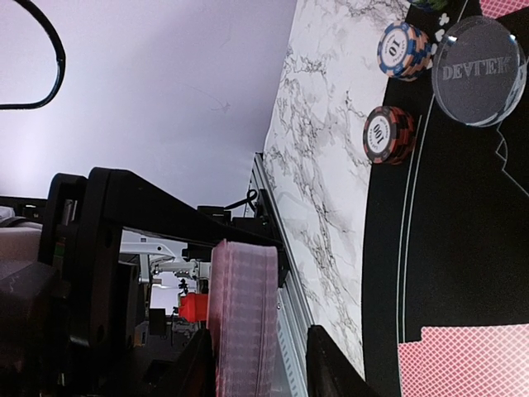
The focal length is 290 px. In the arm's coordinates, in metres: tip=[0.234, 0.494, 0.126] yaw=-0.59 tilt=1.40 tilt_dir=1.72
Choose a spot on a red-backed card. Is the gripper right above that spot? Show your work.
Red-backed card: at (476, 361)
Where the gripper would land: (260, 341)
Offset right in the image ~ 0.011 m
Offset up in the image ~ -0.030 m
Image right, in the arm's axes = (cos(yaw), sin(yaw)) = (cos(-0.59), sin(-0.59)) = (0.831, -0.556)
Image up, in the arm's axes = (-sin(yaw), cos(yaw)) = (0.556, 0.831)
Move = offset right * image right + offset up * image up = 0.011 * (0.831, -0.556) + (-0.030) * (0.556, 0.831) = (-0.008, -0.031) m
Target = tip + move = (0.234, 0.494) + (-0.008, -0.031) = (0.226, 0.463) m
Length of the move = sqrt((-0.008)**2 + (-0.031)**2) = 0.032 m
Lined up (within 0.02 m)? 0.032 >= 0.02, so no
